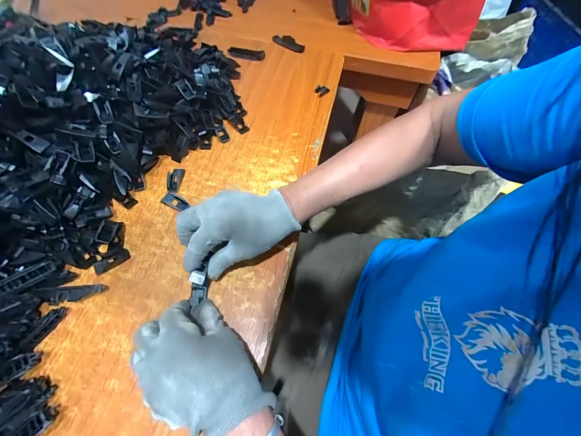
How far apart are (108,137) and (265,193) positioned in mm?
237

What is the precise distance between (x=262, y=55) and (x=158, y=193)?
1.166 ft

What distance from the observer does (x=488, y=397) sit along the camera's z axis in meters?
0.185

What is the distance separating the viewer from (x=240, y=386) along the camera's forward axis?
0.224m

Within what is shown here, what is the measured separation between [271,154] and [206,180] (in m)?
0.110

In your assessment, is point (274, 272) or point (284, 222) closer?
point (284, 222)

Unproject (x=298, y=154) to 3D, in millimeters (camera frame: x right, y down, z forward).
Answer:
(13, -103, 421)

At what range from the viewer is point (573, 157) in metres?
0.195

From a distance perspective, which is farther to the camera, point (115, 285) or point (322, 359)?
point (322, 359)

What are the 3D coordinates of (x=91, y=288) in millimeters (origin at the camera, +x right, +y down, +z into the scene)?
(-236, 84, 305)

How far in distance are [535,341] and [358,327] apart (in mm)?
203

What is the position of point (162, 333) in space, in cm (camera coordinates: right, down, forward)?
(-11.9, 10.7, 24.0)

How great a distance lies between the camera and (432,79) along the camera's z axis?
0.571 meters

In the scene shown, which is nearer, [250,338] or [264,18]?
[250,338]

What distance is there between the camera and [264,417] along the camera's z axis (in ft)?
0.725

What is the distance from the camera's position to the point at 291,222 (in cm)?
29.3

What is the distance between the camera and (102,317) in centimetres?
30.4

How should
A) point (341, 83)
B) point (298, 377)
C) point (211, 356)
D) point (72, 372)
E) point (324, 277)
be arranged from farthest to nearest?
point (341, 83) > point (324, 277) > point (298, 377) > point (72, 372) > point (211, 356)

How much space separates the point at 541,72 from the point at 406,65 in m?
0.398

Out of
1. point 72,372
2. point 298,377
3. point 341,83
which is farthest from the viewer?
point 341,83

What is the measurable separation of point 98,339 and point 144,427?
0.352ft

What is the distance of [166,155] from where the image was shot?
41.0 centimetres

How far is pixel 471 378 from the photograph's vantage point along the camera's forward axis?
7.84 inches
